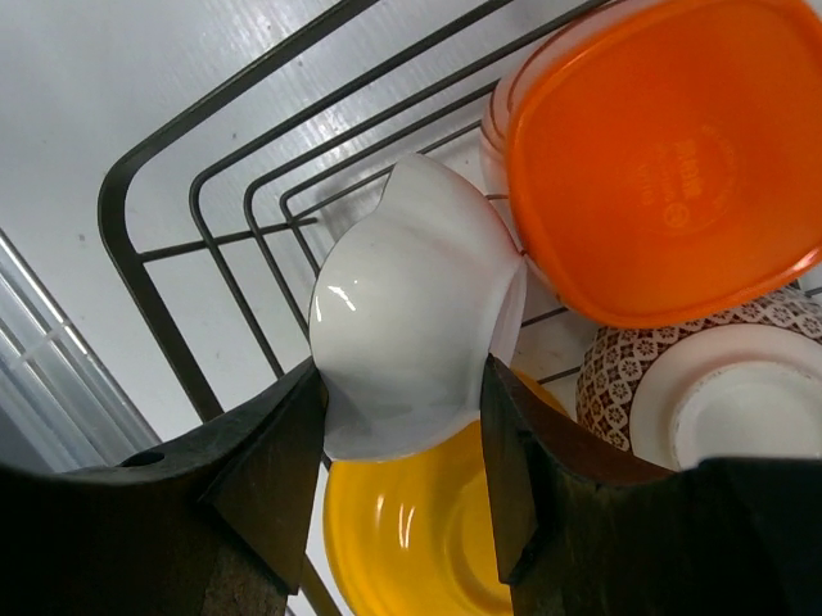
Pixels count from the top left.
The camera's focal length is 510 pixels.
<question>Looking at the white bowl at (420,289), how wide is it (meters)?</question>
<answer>0.049</answer>
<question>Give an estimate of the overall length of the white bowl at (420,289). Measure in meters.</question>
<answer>0.089</answer>
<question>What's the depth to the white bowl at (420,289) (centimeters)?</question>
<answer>13.0</answer>
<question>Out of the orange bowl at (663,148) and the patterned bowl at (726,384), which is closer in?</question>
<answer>orange bowl</answer>
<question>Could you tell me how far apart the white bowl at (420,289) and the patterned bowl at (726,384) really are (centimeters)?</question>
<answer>10.9</answer>
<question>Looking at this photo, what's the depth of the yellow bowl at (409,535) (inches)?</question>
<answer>7.0</answer>
